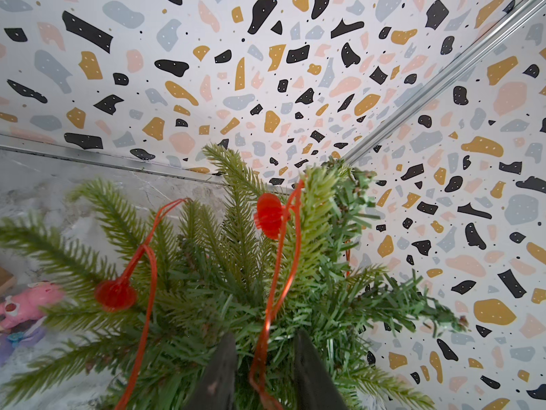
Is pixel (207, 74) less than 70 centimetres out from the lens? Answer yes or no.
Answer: Yes
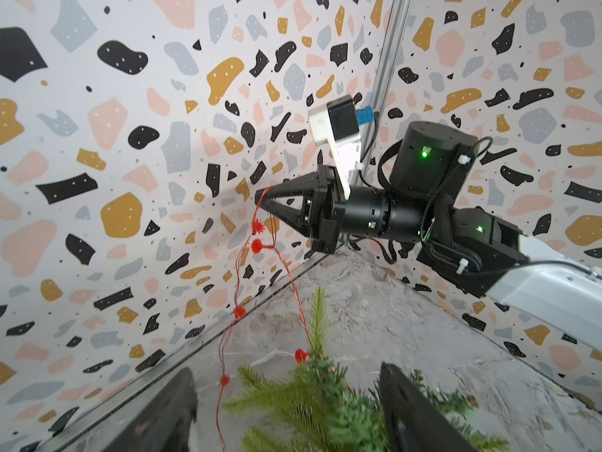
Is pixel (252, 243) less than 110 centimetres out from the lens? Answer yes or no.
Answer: Yes
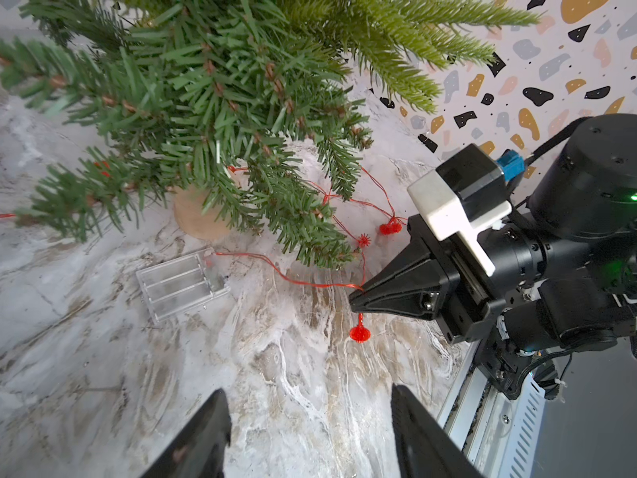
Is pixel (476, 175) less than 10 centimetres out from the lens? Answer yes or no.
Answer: No
